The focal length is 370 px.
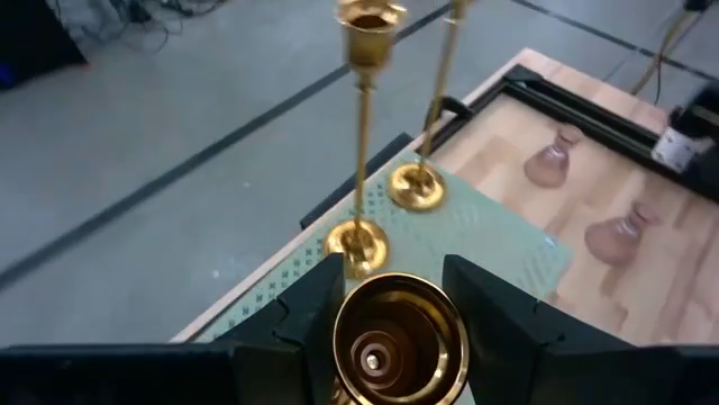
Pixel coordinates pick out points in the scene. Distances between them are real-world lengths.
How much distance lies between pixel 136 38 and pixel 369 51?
2.73 metres

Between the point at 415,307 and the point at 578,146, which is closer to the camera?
the point at 415,307

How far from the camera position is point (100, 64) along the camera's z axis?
212.5 cm

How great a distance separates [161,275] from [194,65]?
134.2 centimetres

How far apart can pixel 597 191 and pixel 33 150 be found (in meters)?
2.29

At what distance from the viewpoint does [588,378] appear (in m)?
0.05

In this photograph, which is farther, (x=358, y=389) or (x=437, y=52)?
(x=437, y=52)

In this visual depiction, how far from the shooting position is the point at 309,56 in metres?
2.21

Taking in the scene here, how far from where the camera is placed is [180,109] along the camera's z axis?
6.304 ft

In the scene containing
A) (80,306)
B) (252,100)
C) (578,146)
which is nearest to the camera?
(578,146)

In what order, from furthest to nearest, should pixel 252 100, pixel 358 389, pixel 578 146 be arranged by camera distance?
pixel 252 100 → pixel 578 146 → pixel 358 389

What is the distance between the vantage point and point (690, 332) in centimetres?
46.6

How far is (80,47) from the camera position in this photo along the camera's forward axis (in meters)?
2.19

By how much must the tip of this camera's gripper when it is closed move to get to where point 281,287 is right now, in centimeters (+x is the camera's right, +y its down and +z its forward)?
(-8.8, 5.8, 23.8)

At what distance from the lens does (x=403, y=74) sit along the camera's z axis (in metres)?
2.13

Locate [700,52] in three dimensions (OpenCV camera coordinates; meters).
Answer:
(2.062, -0.939, 2.203)

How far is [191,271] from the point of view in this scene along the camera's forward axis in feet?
4.61

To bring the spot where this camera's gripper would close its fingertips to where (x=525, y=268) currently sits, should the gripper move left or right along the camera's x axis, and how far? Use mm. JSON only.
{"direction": "right", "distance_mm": 153}

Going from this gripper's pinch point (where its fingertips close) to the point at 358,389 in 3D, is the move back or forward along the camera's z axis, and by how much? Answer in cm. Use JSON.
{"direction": "back", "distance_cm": 2.9}

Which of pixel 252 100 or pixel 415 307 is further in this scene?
pixel 252 100

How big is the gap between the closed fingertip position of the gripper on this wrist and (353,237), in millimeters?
251

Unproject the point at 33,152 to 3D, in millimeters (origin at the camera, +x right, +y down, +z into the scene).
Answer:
(-1577, -258, 1723)

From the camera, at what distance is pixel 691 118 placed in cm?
42.4

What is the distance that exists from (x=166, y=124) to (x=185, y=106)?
0.15 meters

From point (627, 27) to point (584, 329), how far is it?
3254 mm

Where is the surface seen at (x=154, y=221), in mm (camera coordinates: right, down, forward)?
(-879, 62, 1527)

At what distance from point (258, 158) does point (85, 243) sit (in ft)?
2.58
